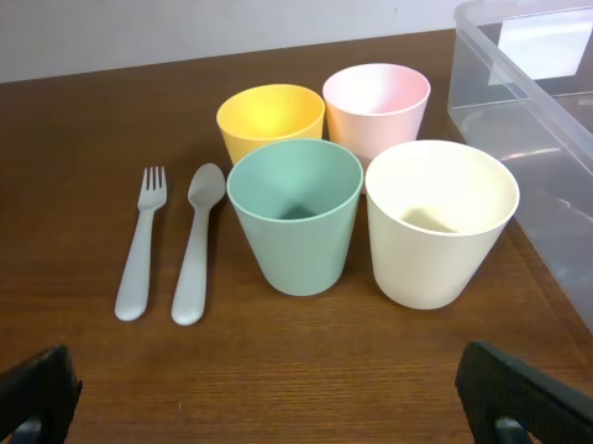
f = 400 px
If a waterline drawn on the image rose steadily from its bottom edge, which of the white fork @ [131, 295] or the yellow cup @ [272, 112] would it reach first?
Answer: the white fork
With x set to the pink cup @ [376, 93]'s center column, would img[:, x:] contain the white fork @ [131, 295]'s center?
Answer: no
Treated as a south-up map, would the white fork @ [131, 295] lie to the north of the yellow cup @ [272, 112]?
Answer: yes
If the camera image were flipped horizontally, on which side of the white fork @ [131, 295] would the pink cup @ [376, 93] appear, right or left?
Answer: left
